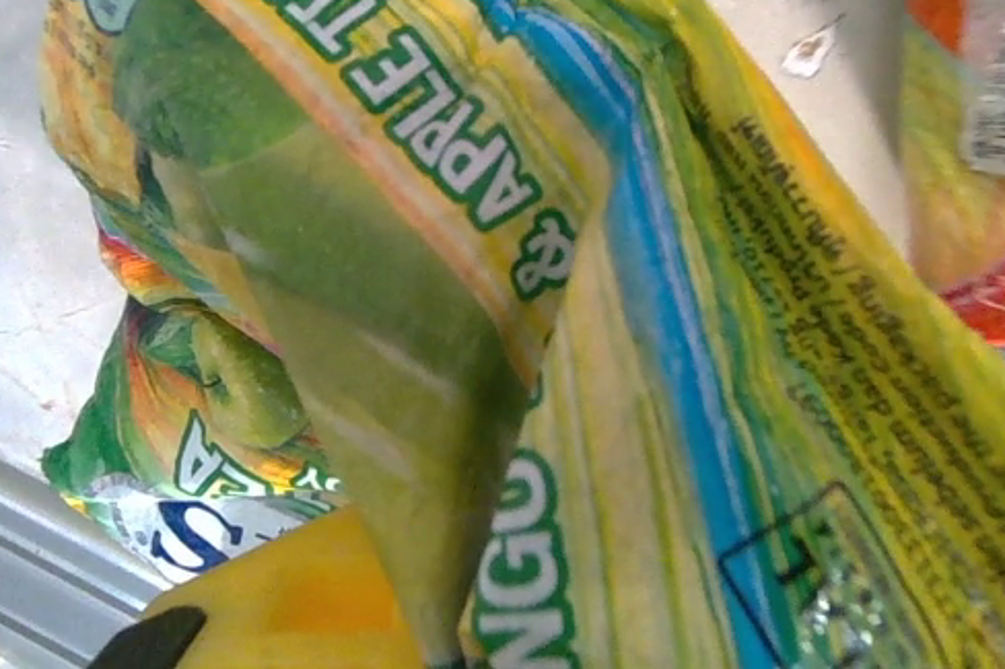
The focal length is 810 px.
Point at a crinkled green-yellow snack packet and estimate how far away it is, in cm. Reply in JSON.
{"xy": [664, 443], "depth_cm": 5.8}
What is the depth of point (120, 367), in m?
0.12
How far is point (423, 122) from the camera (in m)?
0.07
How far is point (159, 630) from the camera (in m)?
0.06
